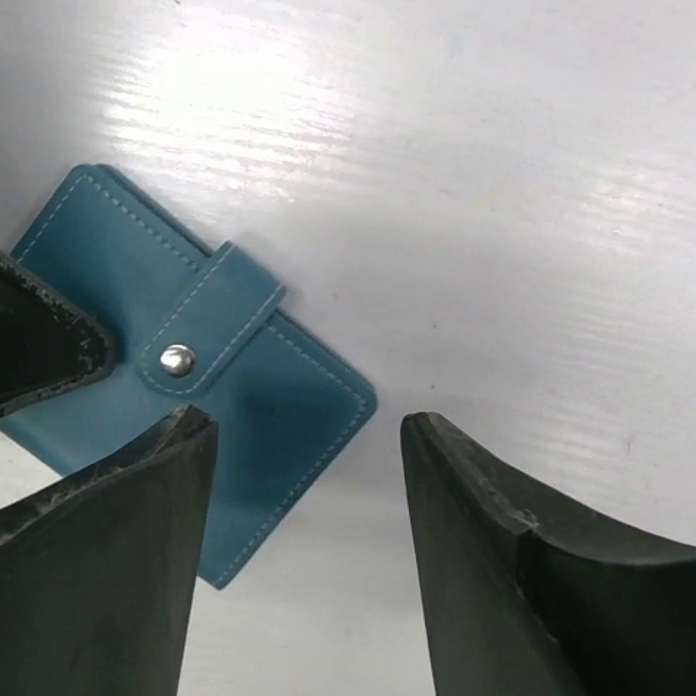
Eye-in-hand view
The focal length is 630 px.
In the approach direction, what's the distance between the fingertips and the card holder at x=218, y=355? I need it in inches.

1.2 in

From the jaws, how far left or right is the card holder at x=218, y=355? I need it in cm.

left 2.6 cm

